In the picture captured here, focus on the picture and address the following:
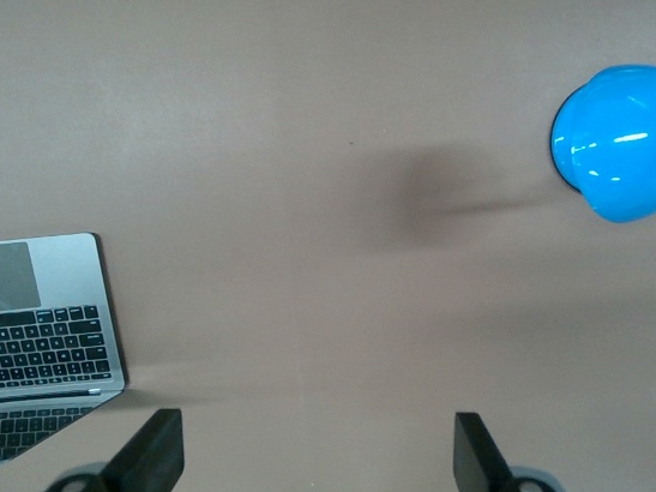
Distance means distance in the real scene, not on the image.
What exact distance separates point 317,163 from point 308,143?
0.026 meters

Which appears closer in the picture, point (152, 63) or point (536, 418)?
point (152, 63)

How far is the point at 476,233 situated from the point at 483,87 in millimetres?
176

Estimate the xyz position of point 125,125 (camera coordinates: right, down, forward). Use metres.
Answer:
(-0.243, -0.145, 0.571)

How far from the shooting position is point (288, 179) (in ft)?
1.879

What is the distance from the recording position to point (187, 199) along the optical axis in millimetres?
583

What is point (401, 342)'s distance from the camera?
601 mm

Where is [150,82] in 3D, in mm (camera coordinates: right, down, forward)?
(-209, -194, 561)

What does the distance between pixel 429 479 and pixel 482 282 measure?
0.948 feet

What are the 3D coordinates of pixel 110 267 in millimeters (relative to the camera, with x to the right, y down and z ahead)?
(-275, 27, 602)

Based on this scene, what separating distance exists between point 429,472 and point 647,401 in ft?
1.020

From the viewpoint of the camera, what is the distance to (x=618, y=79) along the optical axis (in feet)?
1.066

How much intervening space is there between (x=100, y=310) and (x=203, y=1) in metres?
0.397

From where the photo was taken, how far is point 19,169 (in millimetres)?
587

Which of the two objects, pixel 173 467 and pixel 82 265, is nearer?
pixel 173 467

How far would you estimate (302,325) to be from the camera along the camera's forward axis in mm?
604

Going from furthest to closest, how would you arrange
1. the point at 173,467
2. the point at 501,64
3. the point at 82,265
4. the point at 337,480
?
the point at 337,480 → the point at 82,265 → the point at 501,64 → the point at 173,467

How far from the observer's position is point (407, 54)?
541 mm

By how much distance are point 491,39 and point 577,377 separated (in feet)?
1.466

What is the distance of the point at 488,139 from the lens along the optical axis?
55.3 cm

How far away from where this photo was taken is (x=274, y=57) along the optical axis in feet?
1.802

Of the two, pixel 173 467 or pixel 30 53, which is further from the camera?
pixel 30 53

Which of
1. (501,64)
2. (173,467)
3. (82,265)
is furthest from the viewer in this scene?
(82,265)
